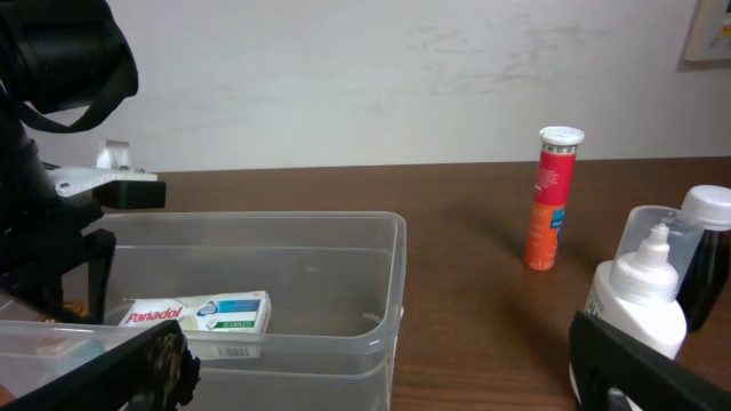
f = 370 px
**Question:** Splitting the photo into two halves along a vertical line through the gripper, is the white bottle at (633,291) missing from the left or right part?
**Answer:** left

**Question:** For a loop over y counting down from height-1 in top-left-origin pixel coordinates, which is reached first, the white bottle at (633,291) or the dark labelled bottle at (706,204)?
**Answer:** the white bottle

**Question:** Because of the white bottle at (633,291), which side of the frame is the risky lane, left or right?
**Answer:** right

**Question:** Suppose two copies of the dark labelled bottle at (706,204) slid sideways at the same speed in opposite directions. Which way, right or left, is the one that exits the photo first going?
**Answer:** right

